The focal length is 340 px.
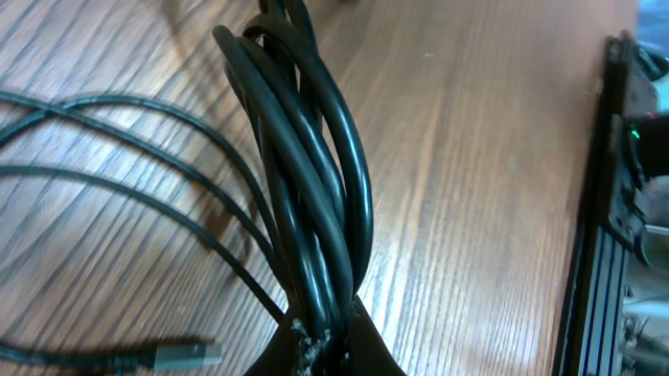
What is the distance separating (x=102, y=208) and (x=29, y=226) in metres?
0.03

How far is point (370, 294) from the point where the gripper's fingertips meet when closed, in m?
0.12

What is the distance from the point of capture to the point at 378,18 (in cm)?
23.1

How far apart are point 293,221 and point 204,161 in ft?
0.34

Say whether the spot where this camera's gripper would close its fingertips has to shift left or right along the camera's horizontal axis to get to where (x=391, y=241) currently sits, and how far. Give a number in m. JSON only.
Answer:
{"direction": "right", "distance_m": 0.037}

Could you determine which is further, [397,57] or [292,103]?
[397,57]

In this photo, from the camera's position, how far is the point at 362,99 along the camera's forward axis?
0.22 m

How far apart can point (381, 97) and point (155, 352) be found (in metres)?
0.19

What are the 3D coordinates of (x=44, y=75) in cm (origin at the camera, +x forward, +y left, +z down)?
(13.9, 12.0, -4.7)

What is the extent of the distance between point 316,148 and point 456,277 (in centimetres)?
19.8

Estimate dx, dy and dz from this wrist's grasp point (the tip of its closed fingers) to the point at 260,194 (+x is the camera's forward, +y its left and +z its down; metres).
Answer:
(0.081, 0.038, -0.030)

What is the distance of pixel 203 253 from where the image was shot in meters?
0.16

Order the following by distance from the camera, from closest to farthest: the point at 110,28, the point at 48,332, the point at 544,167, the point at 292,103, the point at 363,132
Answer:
the point at 292,103 → the point at 48,332 → the point at 110,28 → the point at 363,132 → the point at 544,167

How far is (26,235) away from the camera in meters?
0.13

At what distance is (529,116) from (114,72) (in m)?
0.32

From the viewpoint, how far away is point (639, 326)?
2003 mm

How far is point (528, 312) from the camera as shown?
0.28m

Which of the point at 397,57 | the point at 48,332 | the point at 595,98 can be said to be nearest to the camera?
the point at 48,332

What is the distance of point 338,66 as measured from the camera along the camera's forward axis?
0.21m

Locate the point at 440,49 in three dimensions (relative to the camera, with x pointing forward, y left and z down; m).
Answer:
(0.259, -0.081, -0.107)

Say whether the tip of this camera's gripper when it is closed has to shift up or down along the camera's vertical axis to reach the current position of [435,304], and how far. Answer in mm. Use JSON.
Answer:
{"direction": "down", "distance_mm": 45}

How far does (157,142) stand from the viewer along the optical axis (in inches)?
6.19

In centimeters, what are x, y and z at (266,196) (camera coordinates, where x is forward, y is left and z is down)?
(18.0, 3.7, 0.4)

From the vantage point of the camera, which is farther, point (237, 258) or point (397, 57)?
point (397, 57)

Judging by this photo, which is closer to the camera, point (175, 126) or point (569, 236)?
point (175, 126)

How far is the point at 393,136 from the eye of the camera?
22.7 cm

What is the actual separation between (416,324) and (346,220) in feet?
0.53
